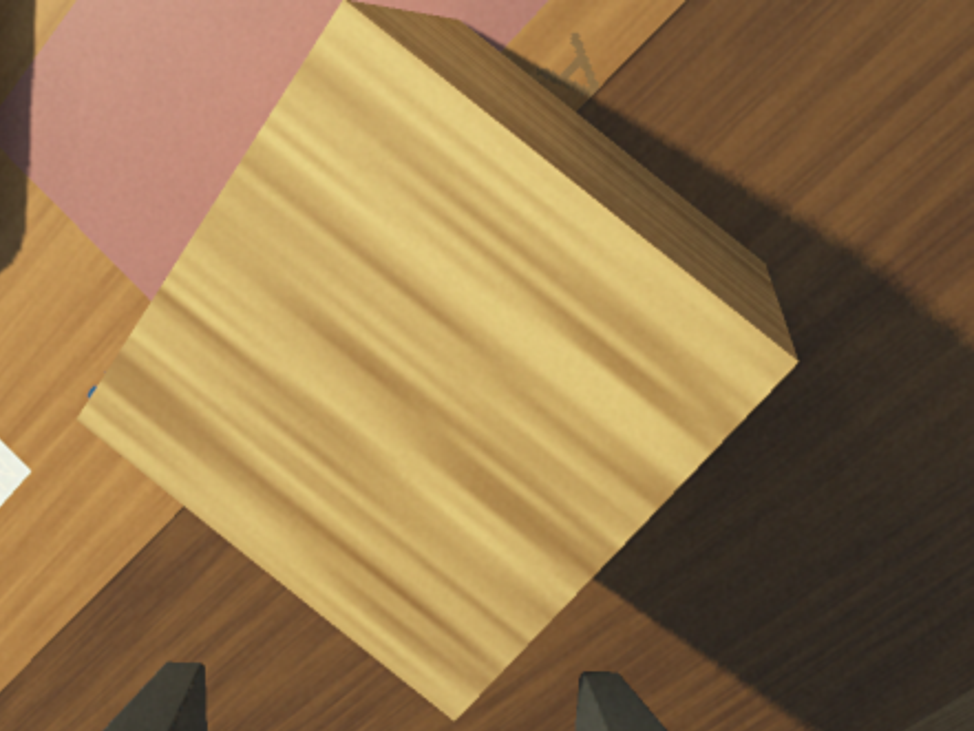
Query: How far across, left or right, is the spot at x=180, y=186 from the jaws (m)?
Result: left 0.029 meters
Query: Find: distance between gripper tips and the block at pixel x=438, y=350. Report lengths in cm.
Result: 4.0 centimeters
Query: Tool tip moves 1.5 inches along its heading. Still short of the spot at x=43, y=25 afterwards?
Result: yes
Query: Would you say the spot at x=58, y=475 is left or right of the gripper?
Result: left
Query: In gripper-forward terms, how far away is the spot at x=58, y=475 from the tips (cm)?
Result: 5.9 centimeters
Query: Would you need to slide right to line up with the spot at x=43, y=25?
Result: no
